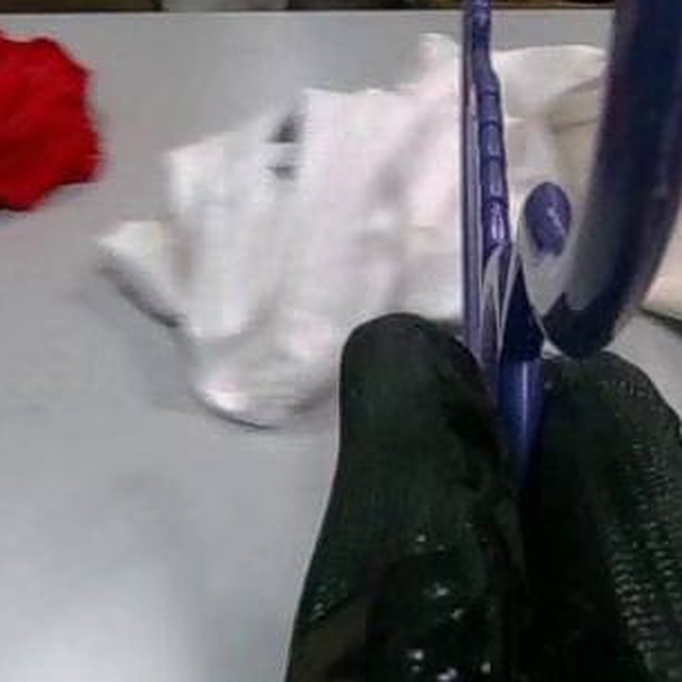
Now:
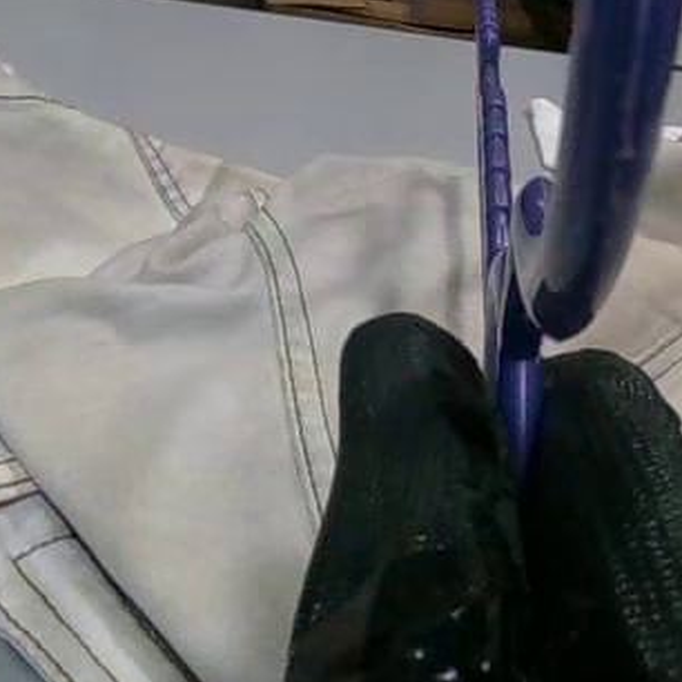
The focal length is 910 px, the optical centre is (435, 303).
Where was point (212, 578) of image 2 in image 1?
out of view
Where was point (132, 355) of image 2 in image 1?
out of view
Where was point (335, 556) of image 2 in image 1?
on the gripper
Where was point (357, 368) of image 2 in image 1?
on the gripper
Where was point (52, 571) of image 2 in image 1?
out of view
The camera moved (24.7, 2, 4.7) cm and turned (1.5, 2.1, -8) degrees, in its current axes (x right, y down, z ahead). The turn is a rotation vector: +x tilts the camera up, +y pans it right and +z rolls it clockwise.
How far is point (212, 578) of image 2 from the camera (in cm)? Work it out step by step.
Match in image 1: out of view, so can't triangulate
Estimated depth ≈ 18.5 cm
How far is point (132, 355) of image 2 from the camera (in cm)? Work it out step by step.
Match in image 1: out of view, so can't triangulate
Estimated depth ≈ 22.9 cm
